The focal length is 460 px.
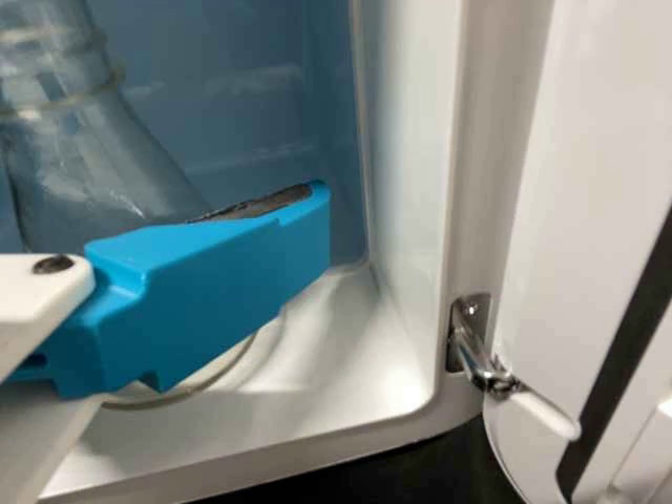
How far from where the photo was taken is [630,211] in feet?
0.276

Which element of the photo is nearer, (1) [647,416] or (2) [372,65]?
(1) [647,416]

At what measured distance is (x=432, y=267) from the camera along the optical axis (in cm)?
13.6

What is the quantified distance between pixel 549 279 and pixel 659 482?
0.053 metres

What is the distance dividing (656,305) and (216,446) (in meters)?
0.138

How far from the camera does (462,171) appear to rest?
11.0cm

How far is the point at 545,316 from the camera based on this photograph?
111mm

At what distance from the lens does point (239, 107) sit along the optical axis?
289 millimetres

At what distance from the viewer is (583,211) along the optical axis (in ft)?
0.302

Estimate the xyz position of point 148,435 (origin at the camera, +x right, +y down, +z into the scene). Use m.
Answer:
(-0.066, 0.066, 0.167)

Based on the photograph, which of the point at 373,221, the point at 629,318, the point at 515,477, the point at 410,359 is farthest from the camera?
the point at 373,221

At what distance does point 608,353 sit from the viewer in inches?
3.93

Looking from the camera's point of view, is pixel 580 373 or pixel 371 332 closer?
pixel 580 373

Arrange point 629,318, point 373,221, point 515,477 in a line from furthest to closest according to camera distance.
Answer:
point 373,221 → point 515,477 → point 629,318

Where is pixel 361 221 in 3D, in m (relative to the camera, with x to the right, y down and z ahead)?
(0.014, -0.015, 0.209)

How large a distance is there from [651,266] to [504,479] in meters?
0.113

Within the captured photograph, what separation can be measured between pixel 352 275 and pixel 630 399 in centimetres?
13.2

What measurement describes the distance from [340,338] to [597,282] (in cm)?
11.4

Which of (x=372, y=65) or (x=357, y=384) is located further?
(x=357, y=384)

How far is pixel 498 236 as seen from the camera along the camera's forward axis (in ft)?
0.384

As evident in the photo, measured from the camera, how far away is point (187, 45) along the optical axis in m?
0.265

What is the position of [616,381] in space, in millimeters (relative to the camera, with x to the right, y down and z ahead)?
(62, 28, 101)

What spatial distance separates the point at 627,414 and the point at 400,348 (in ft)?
0.281
